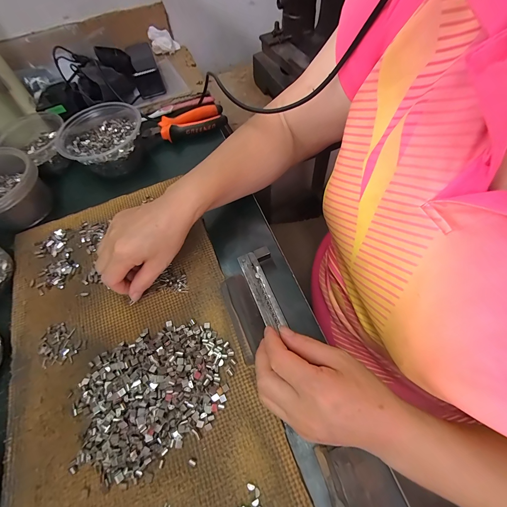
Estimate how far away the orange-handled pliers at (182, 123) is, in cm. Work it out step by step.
Edge pixels: (142, 135), (222, 114)
Physical span across the line of sight ≈ 15.2 cm
Apparent span = √((222 - 142)² + (135 - 114)²) = 83 px
Focal length ≈ 260 px
Distance from the camera = focal length · physical span / apparent span = 260 · 15.2 / 83 = 47.6 cm
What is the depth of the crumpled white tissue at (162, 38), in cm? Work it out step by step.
Edge pixels: (150, 44), (179, 44)
Physical span across the line of sight ≈ 6.9 cm
Apparent span = 179 - 150 = 29 px
Distance from the camera = focal length · physical span / apparent span = 260 · 6.9 / 29 = 61.9 cm
